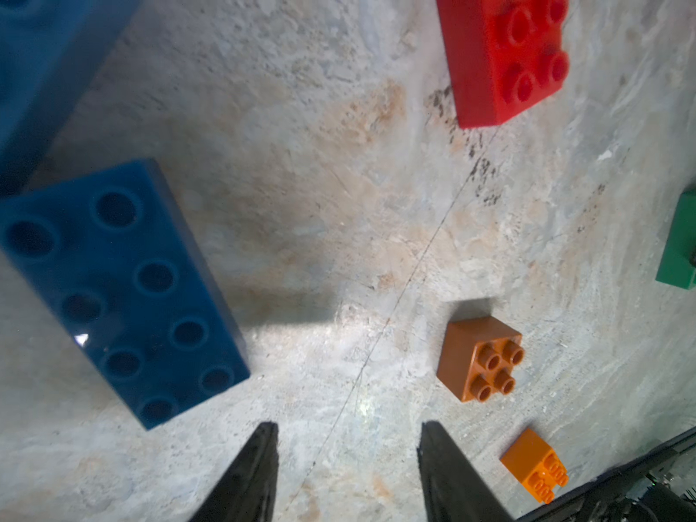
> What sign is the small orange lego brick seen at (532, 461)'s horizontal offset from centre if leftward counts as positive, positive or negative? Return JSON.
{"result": "negative"}
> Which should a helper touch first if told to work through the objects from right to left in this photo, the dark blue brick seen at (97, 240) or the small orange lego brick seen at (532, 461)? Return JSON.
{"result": "the small orange lego brick"}
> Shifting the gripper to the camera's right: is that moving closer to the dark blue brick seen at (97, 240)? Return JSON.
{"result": "no"}
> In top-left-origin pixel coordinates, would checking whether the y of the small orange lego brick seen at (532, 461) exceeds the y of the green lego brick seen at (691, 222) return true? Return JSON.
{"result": "yes"}
